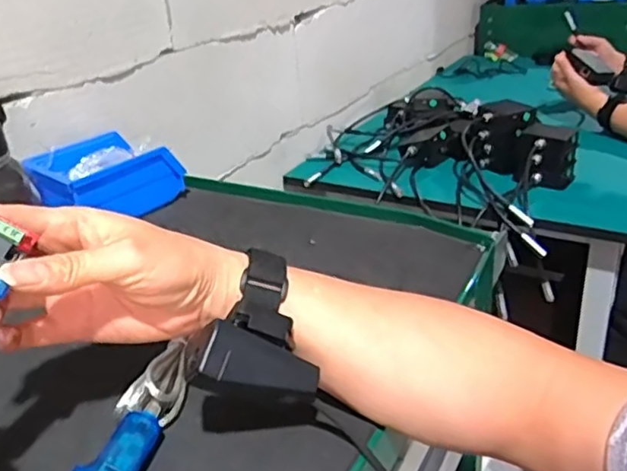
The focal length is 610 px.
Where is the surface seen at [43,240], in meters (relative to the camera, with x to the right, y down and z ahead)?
(-0.144, 0.002, 0.321)

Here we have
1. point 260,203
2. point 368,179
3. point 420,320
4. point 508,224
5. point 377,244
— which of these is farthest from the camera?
point 368,179

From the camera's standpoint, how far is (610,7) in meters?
1.60

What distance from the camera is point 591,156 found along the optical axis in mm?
1061

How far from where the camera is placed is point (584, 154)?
1.06 m

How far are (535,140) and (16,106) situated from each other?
0.74 m

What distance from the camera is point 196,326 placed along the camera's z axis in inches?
14.04

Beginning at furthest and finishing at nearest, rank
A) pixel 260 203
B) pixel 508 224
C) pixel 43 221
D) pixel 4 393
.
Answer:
1. pixel 508 224
2. pixel 260 203
3. pixel 4 393
4. pixel 43 221

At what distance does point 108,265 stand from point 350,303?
0.464 ft

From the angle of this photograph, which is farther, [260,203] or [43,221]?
[260,203]

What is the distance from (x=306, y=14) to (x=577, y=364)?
897 mm

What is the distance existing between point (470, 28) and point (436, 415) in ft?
5.67

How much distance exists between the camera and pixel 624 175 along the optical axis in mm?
1008

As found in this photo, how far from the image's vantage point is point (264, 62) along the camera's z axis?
1027 millimetres

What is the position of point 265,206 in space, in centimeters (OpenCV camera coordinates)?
(-5.3, -3.2, 66.9)

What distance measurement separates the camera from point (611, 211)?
901 millimetres

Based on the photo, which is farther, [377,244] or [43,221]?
[377,244]

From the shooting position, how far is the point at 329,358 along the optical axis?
0.36 meters

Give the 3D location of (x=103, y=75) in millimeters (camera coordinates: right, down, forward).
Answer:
(-255, -194, 724)

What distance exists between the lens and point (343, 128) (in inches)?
48.30

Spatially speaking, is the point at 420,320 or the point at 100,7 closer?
the point at 420,320

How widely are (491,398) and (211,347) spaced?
0.537 ft

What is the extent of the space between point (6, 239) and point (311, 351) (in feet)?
0.57
